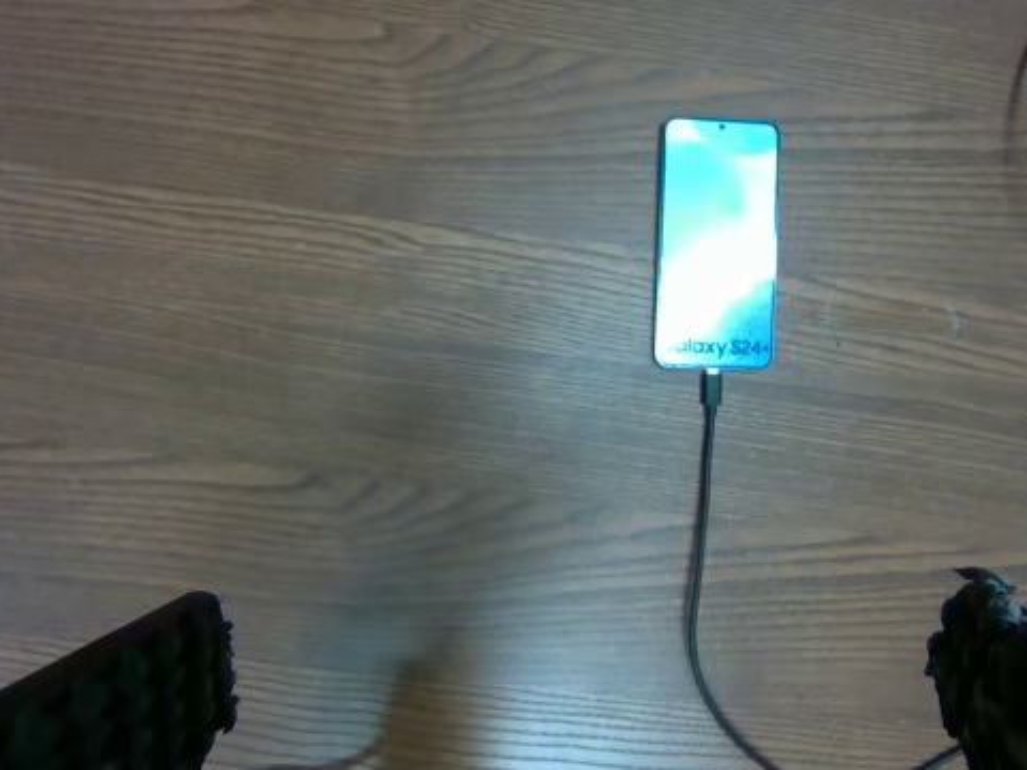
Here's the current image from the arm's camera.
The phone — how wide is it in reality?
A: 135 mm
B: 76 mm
B: 76 mm
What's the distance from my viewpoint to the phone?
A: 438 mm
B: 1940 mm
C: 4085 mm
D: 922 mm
A: 438 mm
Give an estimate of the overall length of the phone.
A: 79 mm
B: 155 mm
B: 155 mm
